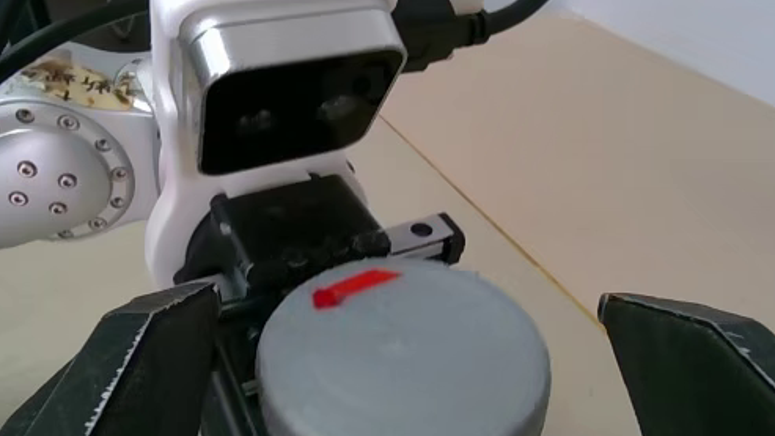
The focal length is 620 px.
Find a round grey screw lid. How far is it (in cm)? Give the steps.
Pixel: (403, 364)
Edges: (260, 383), (549, 383)
Apparent span = 549 - 260 = 289 px
Actual span ~ 4.6 cm
Depth = focal length * actual span / apparent span = 620 * 4.6 / 289 = 9.9 cm
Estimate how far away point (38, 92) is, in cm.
19.1
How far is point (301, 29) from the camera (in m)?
0.112
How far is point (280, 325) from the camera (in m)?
0.109
